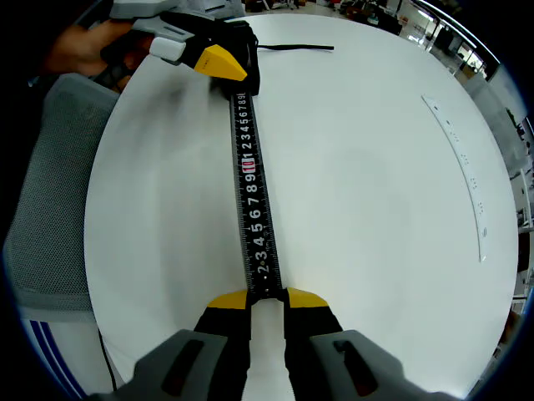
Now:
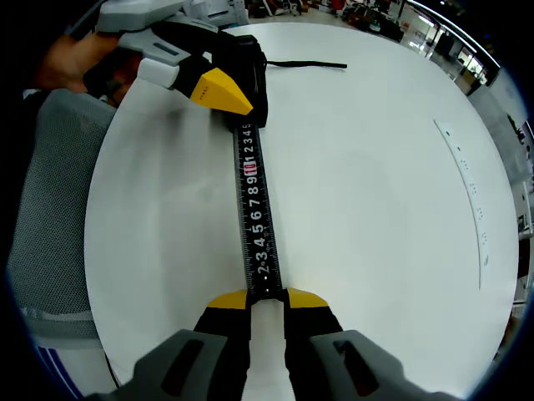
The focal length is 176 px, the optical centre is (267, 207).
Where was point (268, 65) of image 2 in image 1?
[260, 48]
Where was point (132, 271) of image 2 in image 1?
[128, 233]
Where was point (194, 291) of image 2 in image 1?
[187, 243]
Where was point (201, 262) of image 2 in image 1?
[195, 213]
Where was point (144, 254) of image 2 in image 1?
[141, 213]
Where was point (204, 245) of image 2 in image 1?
[198, 196]
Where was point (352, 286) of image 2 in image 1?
[346, 234]
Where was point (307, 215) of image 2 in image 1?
[296, 164]
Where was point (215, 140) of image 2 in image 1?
[212, 109]
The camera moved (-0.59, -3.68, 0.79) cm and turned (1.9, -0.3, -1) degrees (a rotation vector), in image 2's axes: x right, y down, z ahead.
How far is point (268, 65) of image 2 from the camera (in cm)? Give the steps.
In image 1: (260, 48)
Lens distortion: too large to triangulate
Depth ≈ 20.2 cm
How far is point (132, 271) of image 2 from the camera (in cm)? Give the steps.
In image 1: (128, 233)
Lens distortion: too large to triangulate
Depth ≈ 13.3 cm
